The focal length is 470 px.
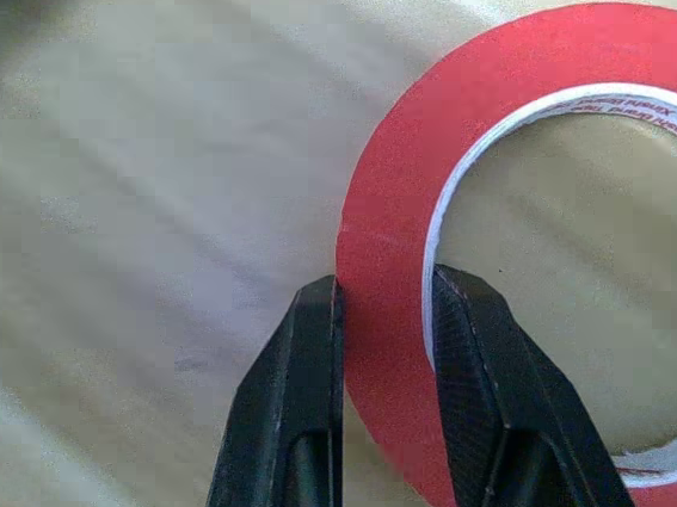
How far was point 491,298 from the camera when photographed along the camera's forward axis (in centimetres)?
8.0

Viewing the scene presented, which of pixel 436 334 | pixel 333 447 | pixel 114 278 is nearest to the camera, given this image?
pixel 333 447

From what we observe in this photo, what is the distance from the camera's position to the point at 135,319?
0.374 ft

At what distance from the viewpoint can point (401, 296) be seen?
9.4 cm

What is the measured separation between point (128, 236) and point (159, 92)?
0.121ft

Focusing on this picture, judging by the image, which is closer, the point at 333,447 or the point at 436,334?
the point at 333,447

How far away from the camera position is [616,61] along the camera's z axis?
0.097m

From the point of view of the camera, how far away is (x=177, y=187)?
11.5cm

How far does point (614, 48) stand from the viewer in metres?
0.097

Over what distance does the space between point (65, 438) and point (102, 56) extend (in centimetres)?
9.5

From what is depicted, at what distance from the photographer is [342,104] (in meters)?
0.116

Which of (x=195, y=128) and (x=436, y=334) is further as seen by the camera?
(x=195, y=128)

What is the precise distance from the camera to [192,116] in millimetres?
116

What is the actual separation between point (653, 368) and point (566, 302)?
24 millimetres

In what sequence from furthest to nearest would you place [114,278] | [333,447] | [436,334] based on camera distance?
1. [114,278]
2. [436,334]
3. [333,447]

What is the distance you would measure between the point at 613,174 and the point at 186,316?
0.106 meters

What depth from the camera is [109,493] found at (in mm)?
110

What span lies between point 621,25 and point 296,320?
0.091 meters

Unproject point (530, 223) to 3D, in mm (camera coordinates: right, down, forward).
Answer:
(45, -7, 110)

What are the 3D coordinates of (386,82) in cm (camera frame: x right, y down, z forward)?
(1.2, -4.2, 11.7)

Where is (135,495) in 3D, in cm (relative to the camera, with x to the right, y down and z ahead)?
(-4.8, 5.7, 11.0)

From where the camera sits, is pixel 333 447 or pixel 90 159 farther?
pixel 90 159

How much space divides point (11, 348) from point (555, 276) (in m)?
0.132
